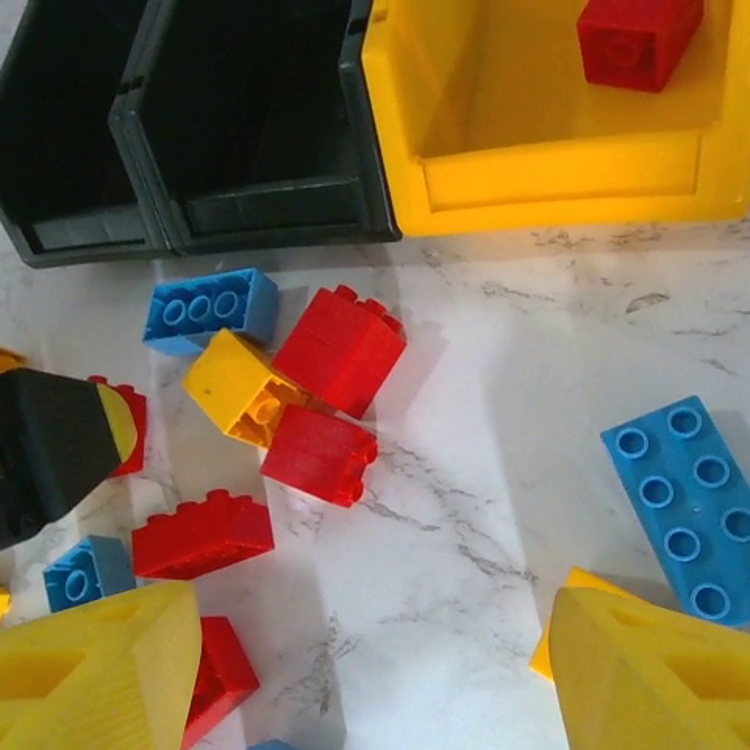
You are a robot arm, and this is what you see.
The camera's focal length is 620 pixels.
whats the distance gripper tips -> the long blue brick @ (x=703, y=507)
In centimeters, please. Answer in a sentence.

It measures 12.6 cm.

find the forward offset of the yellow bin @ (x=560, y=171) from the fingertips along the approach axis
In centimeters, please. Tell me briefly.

Estimated 15.0 cm.

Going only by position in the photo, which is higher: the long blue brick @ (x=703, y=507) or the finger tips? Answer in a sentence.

In the photo, the long blue brick @ (x=703, y=507) appears higher than the finger tips.

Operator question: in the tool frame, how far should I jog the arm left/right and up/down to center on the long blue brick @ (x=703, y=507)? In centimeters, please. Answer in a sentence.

To center the long blue brick @ (x=703, y=507) on the tool axis, the gripper moves 9.4 cm to the right and 3.5 cm down.

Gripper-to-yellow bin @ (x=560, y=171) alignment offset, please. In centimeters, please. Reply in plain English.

6.2 cm to the right and 5.0 cm up in the gripper's frame.

